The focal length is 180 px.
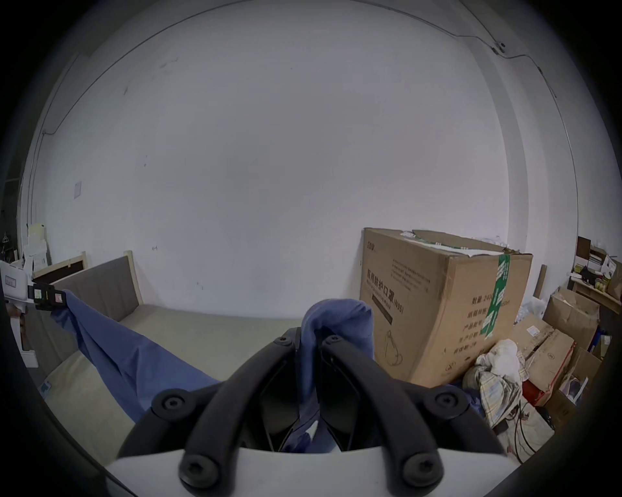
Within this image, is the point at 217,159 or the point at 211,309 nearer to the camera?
the point at 217,159

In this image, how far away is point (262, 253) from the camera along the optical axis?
0.929 m

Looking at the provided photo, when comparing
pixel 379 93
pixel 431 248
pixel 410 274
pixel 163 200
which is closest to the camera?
pixel 431 248

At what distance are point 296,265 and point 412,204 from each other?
2.382 ft

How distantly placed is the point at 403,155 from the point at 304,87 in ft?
2.197

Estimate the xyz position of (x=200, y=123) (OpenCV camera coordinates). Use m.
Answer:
(-0.636, -0.722, 0.767)

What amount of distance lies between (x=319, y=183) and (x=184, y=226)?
0.785m

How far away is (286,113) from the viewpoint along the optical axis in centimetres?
78.8

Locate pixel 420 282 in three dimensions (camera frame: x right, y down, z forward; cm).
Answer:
(29.0, 8.8, 43.1)

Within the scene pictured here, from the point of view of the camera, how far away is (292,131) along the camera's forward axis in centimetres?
81.2

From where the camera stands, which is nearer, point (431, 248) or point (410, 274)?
point (431, 248)

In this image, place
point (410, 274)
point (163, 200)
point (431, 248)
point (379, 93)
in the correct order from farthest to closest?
point (163, 200), point (379, 93), point (410, 274), point (431, 248)

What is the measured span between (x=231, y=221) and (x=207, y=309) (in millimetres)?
563

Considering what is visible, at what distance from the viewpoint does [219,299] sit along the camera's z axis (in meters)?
0.966

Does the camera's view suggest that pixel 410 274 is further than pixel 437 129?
No

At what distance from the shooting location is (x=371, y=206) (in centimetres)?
90.2

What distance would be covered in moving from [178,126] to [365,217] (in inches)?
48.93

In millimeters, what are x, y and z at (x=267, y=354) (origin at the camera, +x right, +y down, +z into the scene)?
(-20, 48, 73)

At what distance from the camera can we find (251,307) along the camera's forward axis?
98.2 centimetres

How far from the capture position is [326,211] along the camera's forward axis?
35.50 inches

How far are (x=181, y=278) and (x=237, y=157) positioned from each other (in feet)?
2.561

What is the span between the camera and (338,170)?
861 mm

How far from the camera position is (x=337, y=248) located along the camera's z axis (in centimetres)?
94.0
